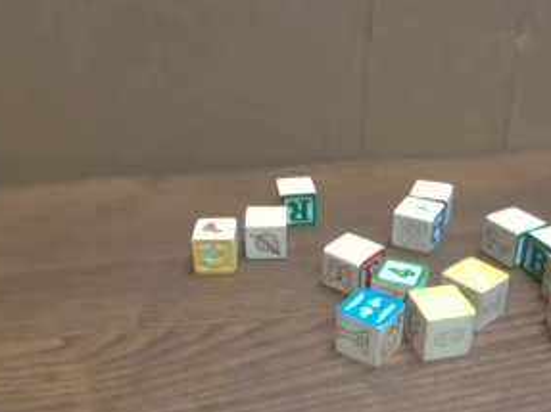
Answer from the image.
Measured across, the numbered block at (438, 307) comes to 3.6cm.
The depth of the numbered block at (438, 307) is 35.9cm.
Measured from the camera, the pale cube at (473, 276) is 38.7cm away.
